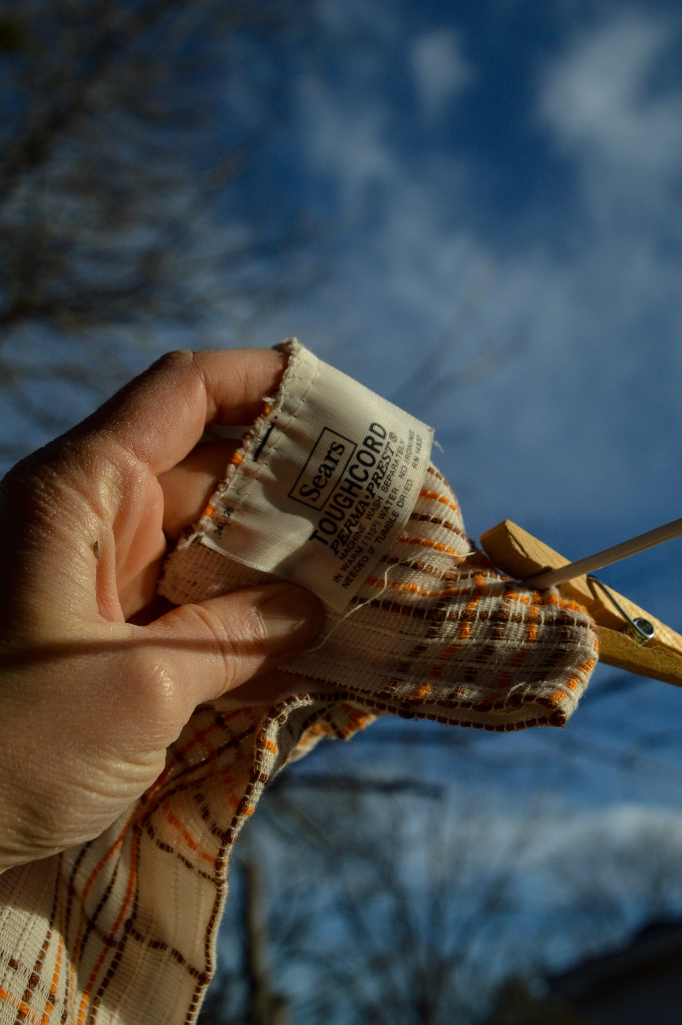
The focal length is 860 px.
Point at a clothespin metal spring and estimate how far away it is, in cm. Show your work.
Pixel: (633, 625)
Opposite edges: (588, 573), (650, 640)
Size in the image = √((650 − 588)² + (640 − 573)²) = 91 px
Actual size ≈ 2.2 cm
Depth = focal length × actual size / size in the image = 860 × 2.2 / 91 = 20.8 cm
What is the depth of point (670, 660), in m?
0.205
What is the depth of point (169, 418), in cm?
18.1
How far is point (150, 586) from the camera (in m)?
0.199
